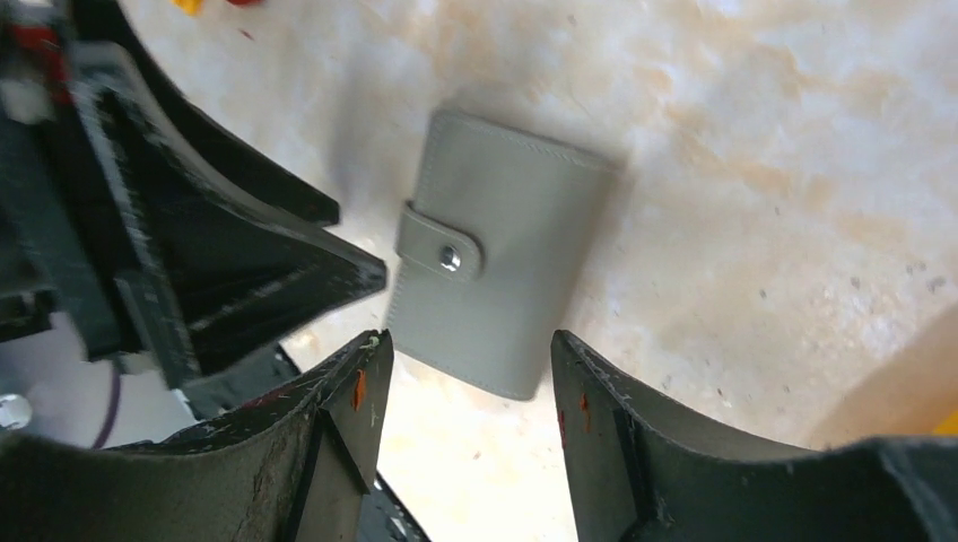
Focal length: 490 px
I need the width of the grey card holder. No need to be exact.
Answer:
roughly 7cm
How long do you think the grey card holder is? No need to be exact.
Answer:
About 10cm.
